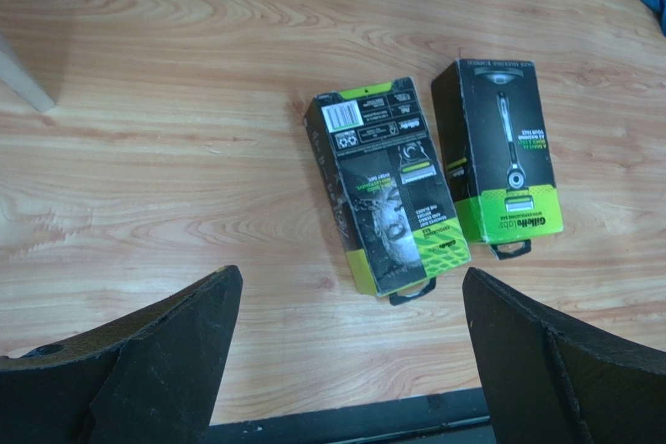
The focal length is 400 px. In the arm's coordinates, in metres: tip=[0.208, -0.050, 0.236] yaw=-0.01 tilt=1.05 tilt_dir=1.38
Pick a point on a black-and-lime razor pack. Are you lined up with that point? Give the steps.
Black-and-lime razor pack: at (365, 125)
Spot straight below the gripper: (278, 280)
Error right in the picture ≈ 0.064 m
Error up in the picture ≈ 0.136 m
Picture right, in the arm's axes = (cos(yaw), sin(yaw)) = (cos(-0.01), sin(-0.01)) = (1.000, -0.010)
Picture up, in the arm's axes = (-sin(yaw), cos(yaw)) = (0.010, 1.000)
Move = error right * picture right + error up * picture up = 0.064 * (1.000, -0.010) + 0.136 * (0.010, 1.000) = (0.065, 0.135) m
Target = tip + move = (0.208, -0.050) + (0.065, 0.135) = (0.273, 0.085) m
Length of the move = sqrt(0.065^2 + 0.135^2) = 0.150 m
Lined up (within 0.02 m)? 0.150 >= 0.02, so no
